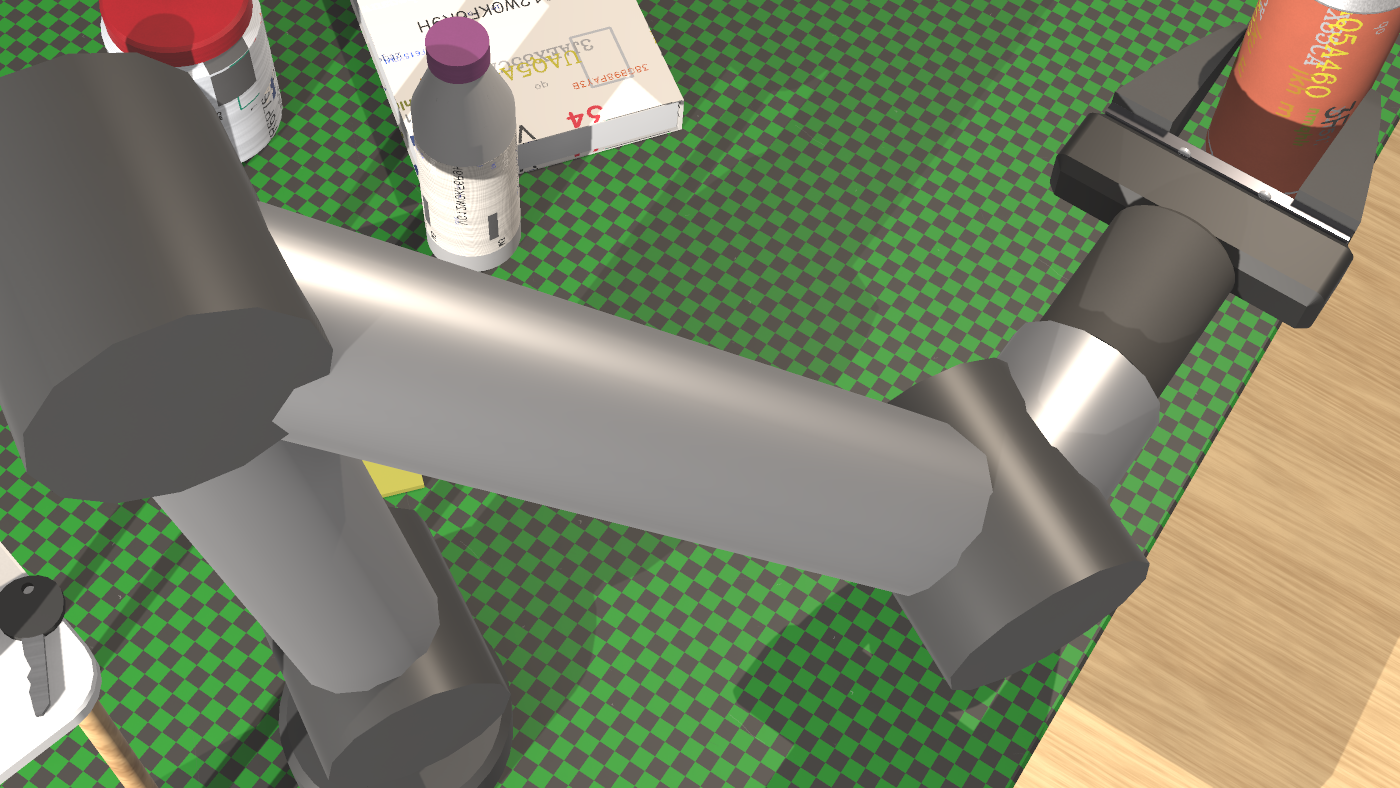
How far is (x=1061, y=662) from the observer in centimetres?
87.5

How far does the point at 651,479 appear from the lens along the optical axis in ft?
1.721

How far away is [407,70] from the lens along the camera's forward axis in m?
0.995

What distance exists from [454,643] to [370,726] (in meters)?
0.047

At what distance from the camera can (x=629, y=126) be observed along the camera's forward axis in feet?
3.290

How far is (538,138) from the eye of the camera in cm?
97.8

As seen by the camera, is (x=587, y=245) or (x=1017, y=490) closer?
(x=1017, y=490)

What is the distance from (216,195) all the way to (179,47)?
488mm

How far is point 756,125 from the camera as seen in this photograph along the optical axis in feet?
3.363

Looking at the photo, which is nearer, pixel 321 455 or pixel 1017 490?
pixel 321 455

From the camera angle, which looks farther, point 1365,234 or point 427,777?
point 1365,234

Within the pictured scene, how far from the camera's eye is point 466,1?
1.022 metres

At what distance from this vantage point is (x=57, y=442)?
43.4cm

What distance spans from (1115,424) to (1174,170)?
11.6cm

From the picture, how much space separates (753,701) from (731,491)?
33.9 centimetres

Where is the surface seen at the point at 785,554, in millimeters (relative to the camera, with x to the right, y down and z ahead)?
(27, 51, 568)

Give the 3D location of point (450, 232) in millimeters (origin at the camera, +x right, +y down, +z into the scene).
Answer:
(-130, -84, 935)
